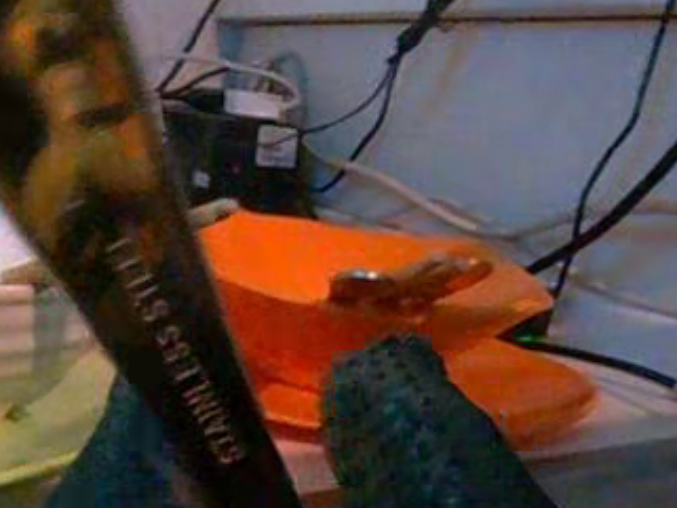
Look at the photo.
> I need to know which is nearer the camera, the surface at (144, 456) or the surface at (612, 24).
It looks like the surface at (144, 456) is nearer.
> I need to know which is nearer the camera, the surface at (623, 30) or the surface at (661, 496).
It looks like the surface at (661, 496) is nearer.
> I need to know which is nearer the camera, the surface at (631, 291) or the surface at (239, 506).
It looks like the surface at (239, 506) is nearer.
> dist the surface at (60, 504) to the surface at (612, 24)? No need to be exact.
20 in or so.
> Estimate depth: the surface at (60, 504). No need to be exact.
Maybe 3 in.
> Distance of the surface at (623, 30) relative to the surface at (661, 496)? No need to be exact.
11 in or so.
